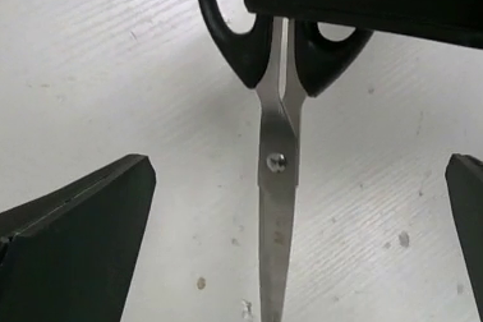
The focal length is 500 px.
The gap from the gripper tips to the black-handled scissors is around 3cm.
